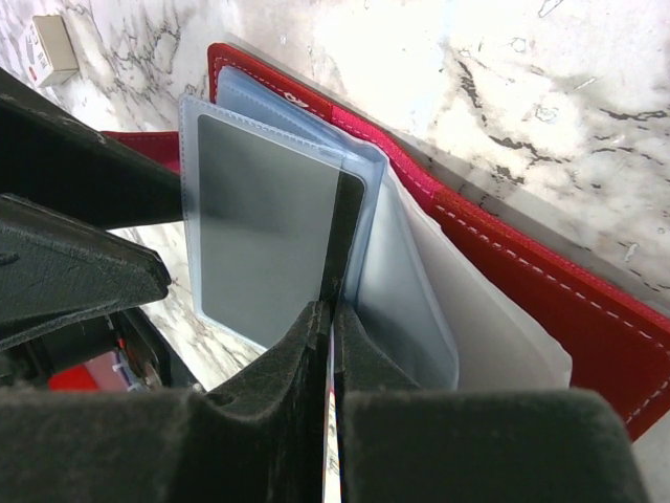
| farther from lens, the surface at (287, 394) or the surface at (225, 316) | surface at (225, 316) |
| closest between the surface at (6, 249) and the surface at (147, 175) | surface at (6, 249) |
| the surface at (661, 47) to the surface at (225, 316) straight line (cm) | 14.8 |
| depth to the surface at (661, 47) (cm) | 7.0 |
